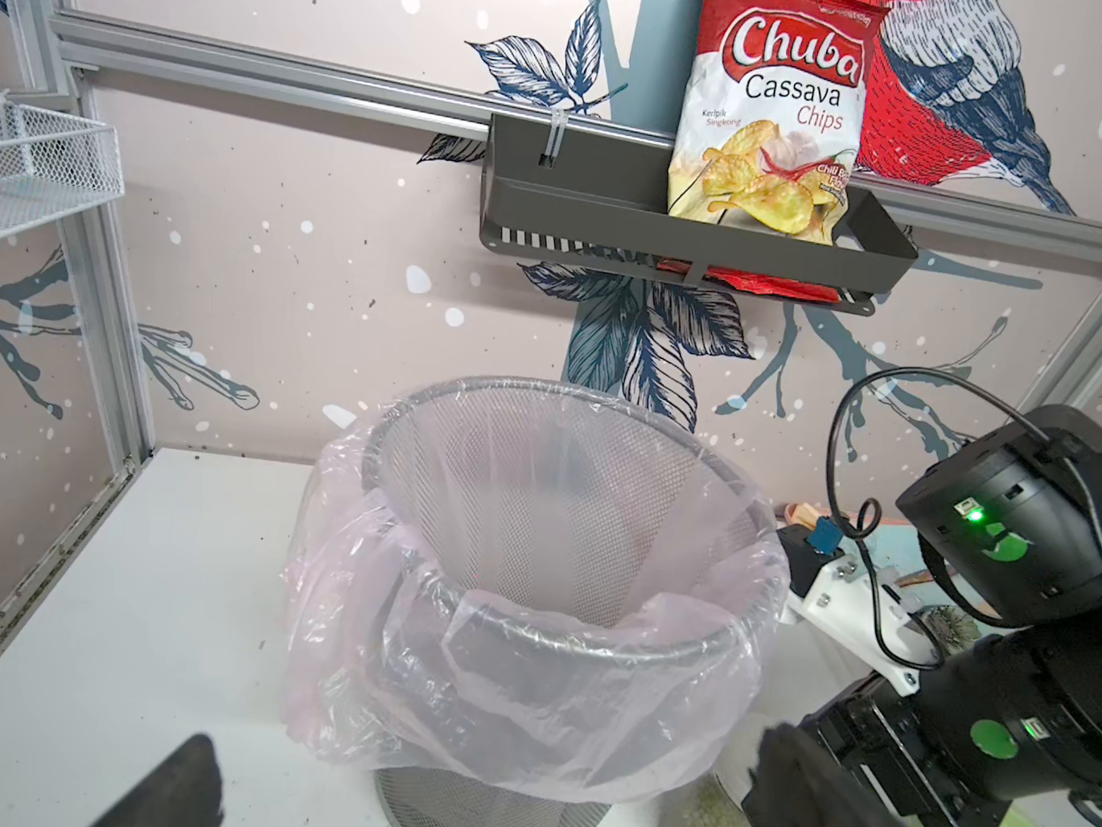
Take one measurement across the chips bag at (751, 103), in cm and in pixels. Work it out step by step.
Actual size ≈ 16.1 cm
Edges: (686, 90), (861, 125)
Size in the image = √((861 − 686)² + (125 − 90)²) = 178 px
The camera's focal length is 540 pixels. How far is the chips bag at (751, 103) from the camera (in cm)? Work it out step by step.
Depth = focal length × actual size ÷ size in the image = 540 × 16.1 ÷ 178 = 48.8 cm
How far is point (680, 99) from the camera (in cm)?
57.3
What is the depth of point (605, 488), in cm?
41.8
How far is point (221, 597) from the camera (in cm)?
53.5
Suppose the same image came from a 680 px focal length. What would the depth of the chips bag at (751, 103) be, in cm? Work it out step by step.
Depth = focal length × actual size ÷ size in the image = 680 × 16.1 ÷ 178 = 61.5 cm
